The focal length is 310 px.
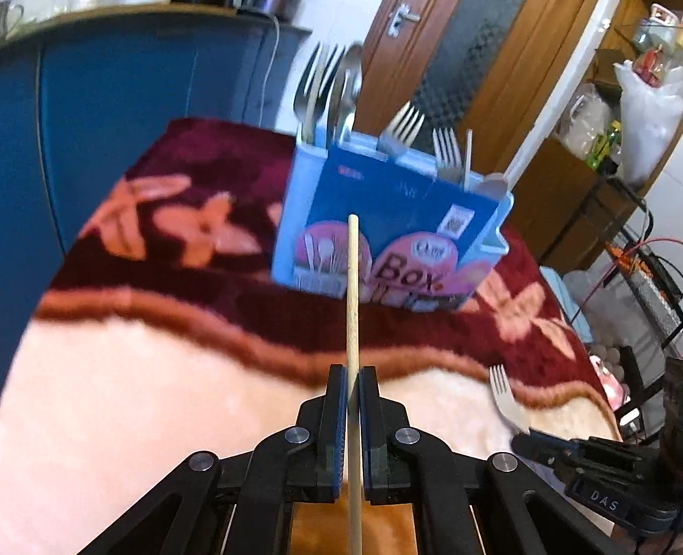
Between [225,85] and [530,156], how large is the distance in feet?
4.337

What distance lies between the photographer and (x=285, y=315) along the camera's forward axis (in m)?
0.215

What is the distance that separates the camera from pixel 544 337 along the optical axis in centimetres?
29.7

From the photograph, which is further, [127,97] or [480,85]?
[480,85]

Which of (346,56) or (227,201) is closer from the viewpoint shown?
(346,56)

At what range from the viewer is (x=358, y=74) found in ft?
0.614

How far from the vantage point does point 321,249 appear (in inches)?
8.33

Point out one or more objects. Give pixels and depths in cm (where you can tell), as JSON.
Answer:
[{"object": "blue utensil box", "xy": [393, 231], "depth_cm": 20.2}, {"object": "wooden chopstick", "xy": [353, 302], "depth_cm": 14.6}, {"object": "wire rack", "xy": [664, 292]}, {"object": "fork", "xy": [503, 395], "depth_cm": 21.9}, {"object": "wooden door", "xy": [463, 50], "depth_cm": 102.7}]

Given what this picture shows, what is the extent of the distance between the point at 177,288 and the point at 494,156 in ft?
5.011

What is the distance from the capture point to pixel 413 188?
18.2cm

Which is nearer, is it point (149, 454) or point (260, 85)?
point (149, 454)

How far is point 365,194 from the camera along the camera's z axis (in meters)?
0.185

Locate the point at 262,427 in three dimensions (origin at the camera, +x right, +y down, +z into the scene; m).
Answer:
(-0.046, 0.084, 0.156)

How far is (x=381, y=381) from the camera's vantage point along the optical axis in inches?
7.87

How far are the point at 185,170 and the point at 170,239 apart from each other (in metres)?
0.109

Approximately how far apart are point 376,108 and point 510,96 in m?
0.647

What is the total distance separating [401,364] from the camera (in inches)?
8.45

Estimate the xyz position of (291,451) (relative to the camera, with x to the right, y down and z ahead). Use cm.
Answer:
(-1.4, 4.5, 7.1)
